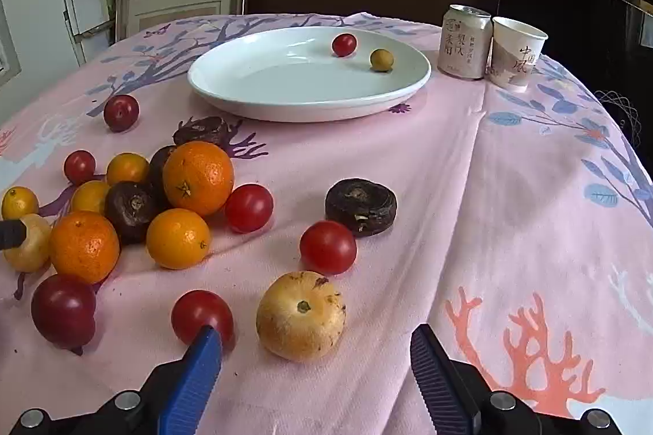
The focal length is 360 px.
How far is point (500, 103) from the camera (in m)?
0.33
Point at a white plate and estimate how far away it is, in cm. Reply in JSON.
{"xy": [272, 75], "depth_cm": 37.0}
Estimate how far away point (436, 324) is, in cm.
16.8
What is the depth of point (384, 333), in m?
0.17
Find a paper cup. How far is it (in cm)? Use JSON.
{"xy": [517, 42], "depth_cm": 31.1}
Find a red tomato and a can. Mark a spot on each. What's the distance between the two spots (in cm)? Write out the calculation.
Red tomato: at (326, 246), depth ≈ 18.2 cm
Can: at (466, 34), depth ≈ 33.9 cm
Difference across the image ≈ 30.0 cm
Depth difference = 33.9 - 18.2 = 15.7 cm
Distance = √(difference across the image² + depth difference²) = √(30.0² + 15.7²) = 33.9 cm
